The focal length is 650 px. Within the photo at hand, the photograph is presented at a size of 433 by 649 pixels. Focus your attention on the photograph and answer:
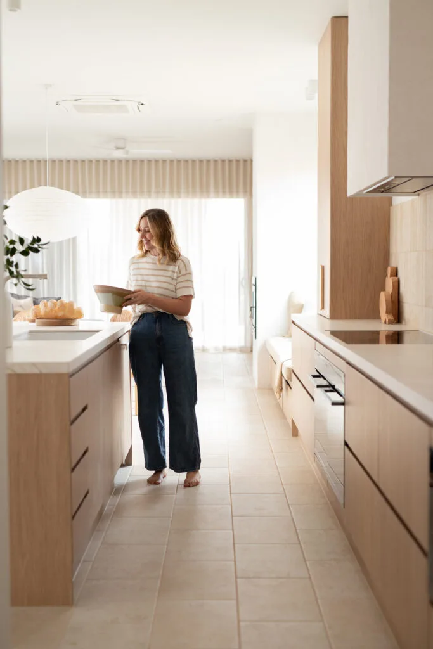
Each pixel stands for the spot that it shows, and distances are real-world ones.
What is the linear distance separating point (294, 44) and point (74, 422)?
3157mm

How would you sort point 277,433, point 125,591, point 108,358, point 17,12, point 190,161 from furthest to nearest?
point 190,161, point 277,433, point 17,12, point 108,358, point 125,591

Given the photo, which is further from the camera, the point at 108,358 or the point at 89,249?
the point at 89,249

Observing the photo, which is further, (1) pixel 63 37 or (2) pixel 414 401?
(1) pixel 63 37

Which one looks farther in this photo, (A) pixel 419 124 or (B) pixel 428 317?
(B) pixel 428 317

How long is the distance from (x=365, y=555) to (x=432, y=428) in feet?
2.85

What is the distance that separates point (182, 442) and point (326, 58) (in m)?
2.47

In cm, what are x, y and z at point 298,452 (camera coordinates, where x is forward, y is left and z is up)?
(393, -50, -78)

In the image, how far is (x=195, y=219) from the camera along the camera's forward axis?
8406 mm

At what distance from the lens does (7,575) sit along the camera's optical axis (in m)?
1.34

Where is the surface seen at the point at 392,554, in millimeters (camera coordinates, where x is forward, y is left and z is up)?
(1755, -479, -625)

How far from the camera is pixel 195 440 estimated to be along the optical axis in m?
3.32

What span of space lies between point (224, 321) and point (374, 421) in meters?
6.56

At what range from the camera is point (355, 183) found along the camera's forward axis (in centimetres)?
305

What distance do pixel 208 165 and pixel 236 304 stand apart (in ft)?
6.03

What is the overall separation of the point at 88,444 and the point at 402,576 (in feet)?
4.04

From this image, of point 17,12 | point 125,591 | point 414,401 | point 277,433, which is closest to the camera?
point 414,401

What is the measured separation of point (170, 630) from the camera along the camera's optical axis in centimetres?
195

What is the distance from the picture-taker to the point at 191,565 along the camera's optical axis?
240 cm

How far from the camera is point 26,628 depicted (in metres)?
1.97

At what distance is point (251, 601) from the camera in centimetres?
213

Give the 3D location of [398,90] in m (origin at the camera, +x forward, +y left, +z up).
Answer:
(2.46, -0.69, 0.89)

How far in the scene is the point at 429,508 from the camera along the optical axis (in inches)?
56.5
